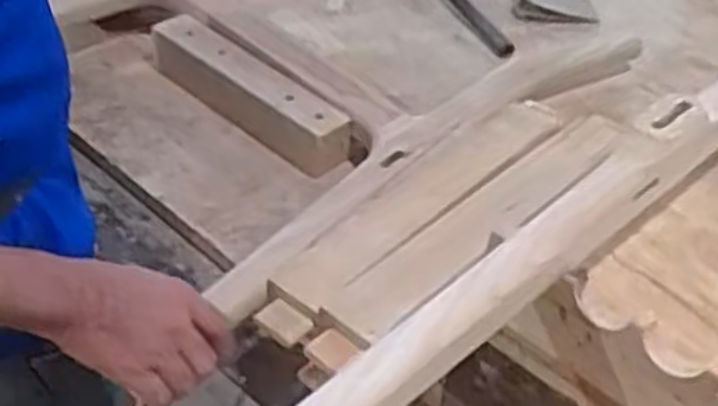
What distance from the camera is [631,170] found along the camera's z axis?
2.115 ft

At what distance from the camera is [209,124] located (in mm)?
1001

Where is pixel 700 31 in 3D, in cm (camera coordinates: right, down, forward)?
(45.8, -23.0, 129.6)

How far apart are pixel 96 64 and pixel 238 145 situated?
209 millimetres

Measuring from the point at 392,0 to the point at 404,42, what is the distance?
0.224 ft

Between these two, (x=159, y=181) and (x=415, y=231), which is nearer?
(x=415, y=231)

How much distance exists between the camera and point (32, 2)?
28.59 inches

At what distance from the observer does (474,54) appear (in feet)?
3.74

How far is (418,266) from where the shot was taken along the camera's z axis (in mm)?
719

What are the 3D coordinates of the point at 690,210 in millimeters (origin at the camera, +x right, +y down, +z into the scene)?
(256, 6, 744)

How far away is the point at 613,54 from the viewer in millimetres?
1161

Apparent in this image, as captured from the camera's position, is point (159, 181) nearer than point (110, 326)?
No

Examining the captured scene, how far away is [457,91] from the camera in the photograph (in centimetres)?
107.4

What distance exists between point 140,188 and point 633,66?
2.047ft

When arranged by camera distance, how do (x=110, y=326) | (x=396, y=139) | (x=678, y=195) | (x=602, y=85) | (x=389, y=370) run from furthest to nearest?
(x=602, y=85)
(x=396, y=139)
(x=678, y=195)
(x=110, y=326)
(x=389, y=370)

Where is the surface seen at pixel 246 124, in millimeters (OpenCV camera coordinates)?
(-119, -83, 998)

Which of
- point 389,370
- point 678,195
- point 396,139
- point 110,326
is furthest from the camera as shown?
point 396,139

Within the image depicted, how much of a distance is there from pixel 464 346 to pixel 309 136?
0.46 m

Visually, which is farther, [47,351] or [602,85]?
[602,85]

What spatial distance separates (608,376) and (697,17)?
0.85 metres

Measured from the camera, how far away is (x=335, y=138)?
94.6 cm

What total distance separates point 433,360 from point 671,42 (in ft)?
2.88

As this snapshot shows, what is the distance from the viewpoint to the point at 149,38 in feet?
3.42
